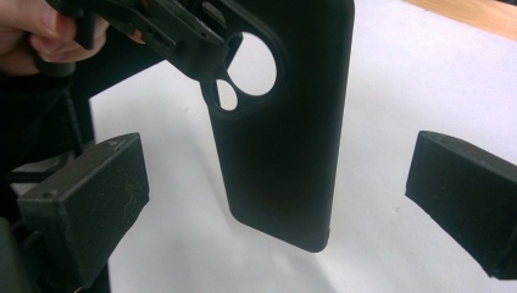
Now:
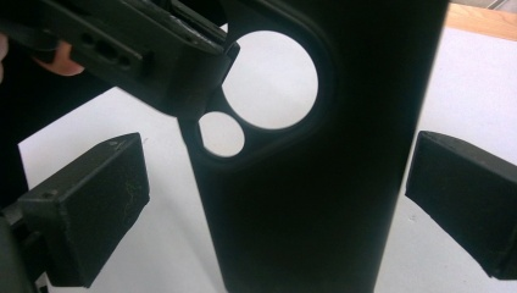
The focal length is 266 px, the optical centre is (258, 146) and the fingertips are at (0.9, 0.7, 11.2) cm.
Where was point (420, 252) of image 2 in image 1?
[393, 237]
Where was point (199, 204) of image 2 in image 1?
[215, 150]
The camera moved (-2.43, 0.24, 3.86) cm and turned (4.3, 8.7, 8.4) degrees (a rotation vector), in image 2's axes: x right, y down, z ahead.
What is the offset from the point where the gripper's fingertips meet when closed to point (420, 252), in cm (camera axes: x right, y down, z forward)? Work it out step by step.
In image 1: (393, 237)
Lens distortion: small
Without the rotation = (393, 237) rotated by (-4.3, -8.7, -8.4) degrees = (361, 236)
Disparity in x = 361 - 420 = -59 px
Pixels from centre = 361 - 258 = 103 px
Depth = (focal length * move right - pixels from centre * move ahead) / disparity = (266 * (-2.43) - 103 * 3.86) / (-59) = (-646.38 - 397.58) / (-59) = -1043.96 / (-59) = 17.7 cm
Right of the camera = (x - centre x) * depth / focal length = (420 - 258) * 17.7 / 266 = 10.8 cm
Down from the camera = (y - centre y) * depth / focal length = (252 - 146) * 17.7 / 266 = 7.1 cm
Offset = (right, down, depth) - fingertips = (10.8, 7.1, 17.7) - (0.9, 0.7, 11.2) = (9.9, 6.4, 6.5) cm
Between the fingers? no
